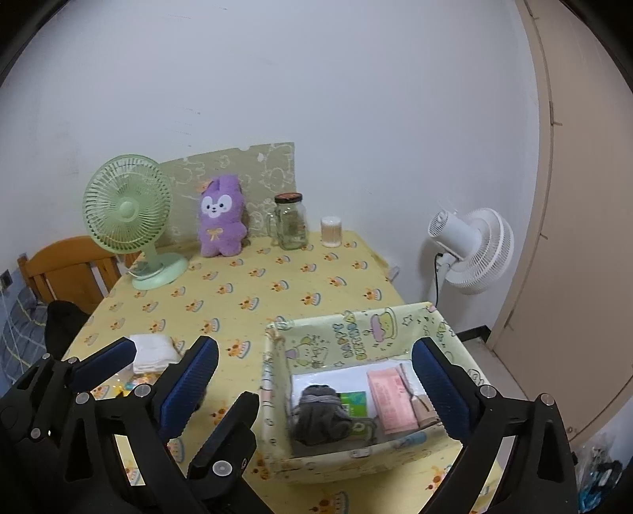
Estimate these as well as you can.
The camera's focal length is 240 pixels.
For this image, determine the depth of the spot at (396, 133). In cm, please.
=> 62.4 cm.
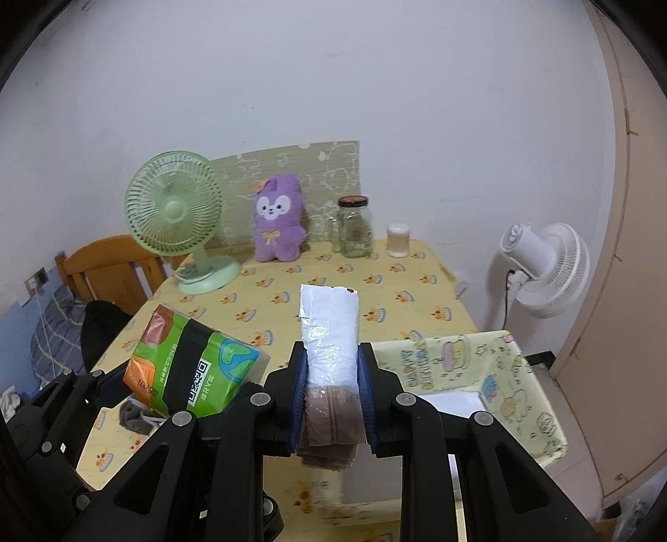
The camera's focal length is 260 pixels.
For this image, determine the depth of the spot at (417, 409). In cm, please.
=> 7.3 cm.
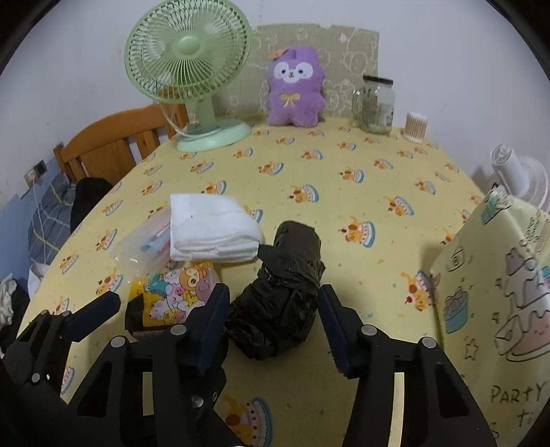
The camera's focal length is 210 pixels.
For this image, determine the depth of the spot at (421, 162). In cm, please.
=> 30.7 cm.
